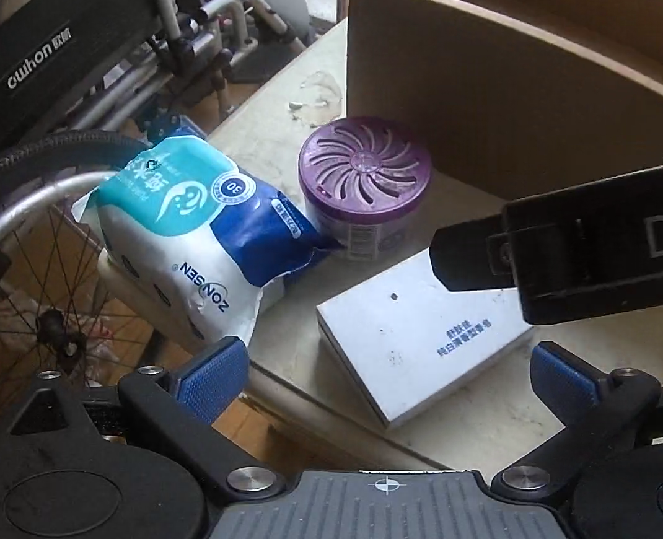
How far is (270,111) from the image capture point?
0.998ft

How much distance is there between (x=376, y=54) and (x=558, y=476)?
0.22 metres

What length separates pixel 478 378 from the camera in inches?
8.23

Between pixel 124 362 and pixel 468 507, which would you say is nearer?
pixel 468 507

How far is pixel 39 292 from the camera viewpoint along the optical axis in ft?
1.54

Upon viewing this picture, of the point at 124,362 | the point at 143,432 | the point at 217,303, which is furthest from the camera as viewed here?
the point at 124,362

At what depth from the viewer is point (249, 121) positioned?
0.30 metres

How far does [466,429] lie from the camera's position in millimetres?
199

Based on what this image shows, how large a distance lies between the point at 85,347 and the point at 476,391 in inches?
20.62

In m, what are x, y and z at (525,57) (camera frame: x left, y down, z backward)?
(-0.085, -0.095, -0.178)

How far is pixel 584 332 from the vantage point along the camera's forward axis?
0.22 metres

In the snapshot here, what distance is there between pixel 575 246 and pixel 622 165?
0.17 m

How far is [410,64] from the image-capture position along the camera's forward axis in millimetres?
216

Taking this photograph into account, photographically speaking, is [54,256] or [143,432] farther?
[54,256]

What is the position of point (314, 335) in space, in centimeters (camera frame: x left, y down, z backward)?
(0.9, 3.2, -22.6)

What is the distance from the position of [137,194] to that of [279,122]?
0.14 m

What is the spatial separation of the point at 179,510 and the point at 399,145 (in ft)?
0.65

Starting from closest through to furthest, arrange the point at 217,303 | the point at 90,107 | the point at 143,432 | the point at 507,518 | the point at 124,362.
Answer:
the point at 507,518, the point at 143,432, the point at 217,303, the point at 90,107, the point at 124,362

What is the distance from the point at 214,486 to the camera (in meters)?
0.07

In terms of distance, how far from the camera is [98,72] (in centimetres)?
43.1

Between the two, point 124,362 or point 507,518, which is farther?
point 124,362

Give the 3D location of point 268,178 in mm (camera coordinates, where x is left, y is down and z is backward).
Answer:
(39, -55, -277)

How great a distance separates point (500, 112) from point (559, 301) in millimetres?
177
